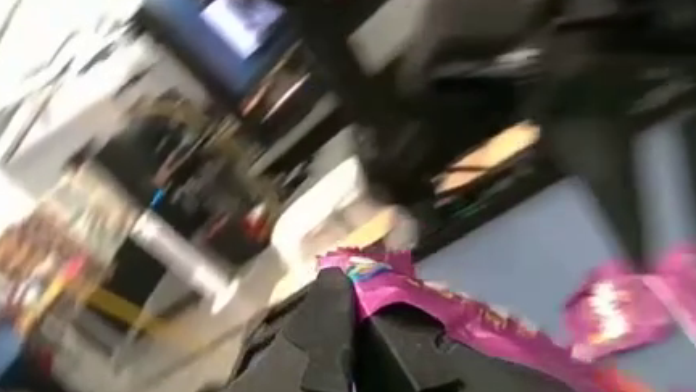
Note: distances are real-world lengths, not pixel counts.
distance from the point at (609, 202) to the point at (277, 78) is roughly 100 centimeters
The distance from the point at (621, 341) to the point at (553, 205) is 19 centimeters.
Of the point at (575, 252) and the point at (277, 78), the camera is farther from the point at (277, 78).
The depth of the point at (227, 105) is 115 centimeters.
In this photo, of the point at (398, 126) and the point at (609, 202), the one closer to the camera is the point at (609, 202).
